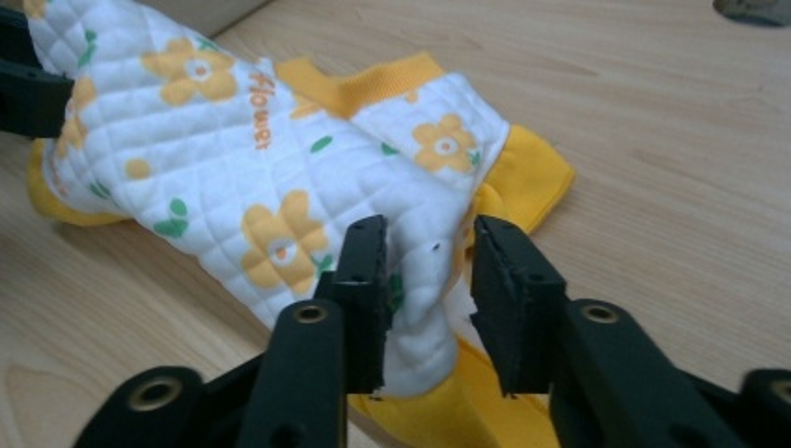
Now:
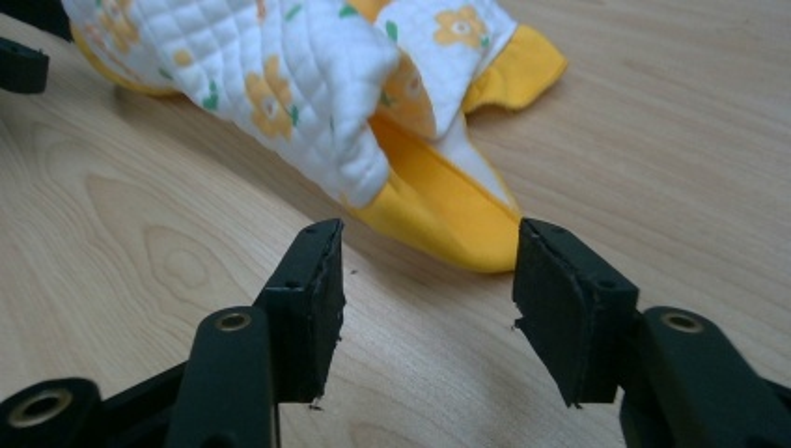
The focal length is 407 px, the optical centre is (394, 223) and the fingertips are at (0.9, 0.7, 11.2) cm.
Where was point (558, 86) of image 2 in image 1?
[567, 197]
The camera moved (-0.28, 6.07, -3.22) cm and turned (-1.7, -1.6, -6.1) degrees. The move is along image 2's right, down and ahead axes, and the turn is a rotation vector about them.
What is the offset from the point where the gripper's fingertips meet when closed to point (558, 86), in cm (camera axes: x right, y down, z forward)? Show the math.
In image 1: (567, 197)
Lens distortion: small
With the camera's turn undone = (567, 197) rotated by (1.7, 1.6, 6.1) degrees = (583, 204)
Disparity in y = 204 - 86 = 118 px
Pixels from centre = 204 - 223 = -19 px
Depth = (focal length * move down - pixels from centre * move ahead) / disparity = (407 * 6.07 - (-19) * (-3.22)) / 118 = (2470.49 - 61.18) / 118 = 2409.31 / 118 = 20.4 cm
Right of the camera = (x - centre x) * depth / focal length = (558 - 394) * 20.4 / 407 = 8.2 cm
Down from the camera = (y - centre y) * depth / focal length = (86 - 223) * 20.4 / 407 = -6.9 cm
From the fingertips = (right, down, depth) - fingertips = (8.2, -6.9, 20.4) - (0.9, 0.7, 11.2) = (7.3, -7.6, 9.2) cm
Is that point where the fingertips would close? no
